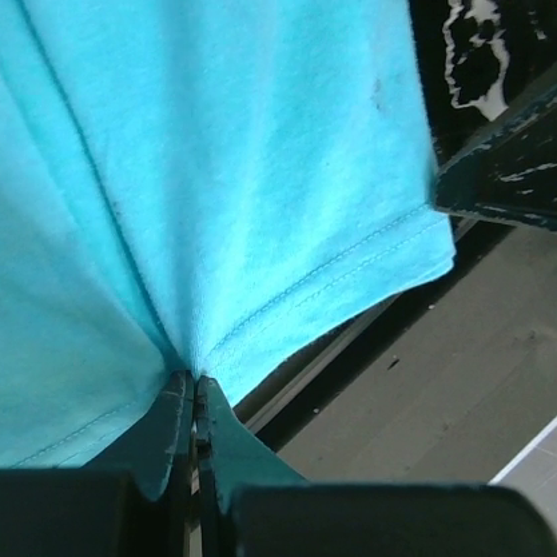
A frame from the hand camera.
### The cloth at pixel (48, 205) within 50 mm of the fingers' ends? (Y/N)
N.

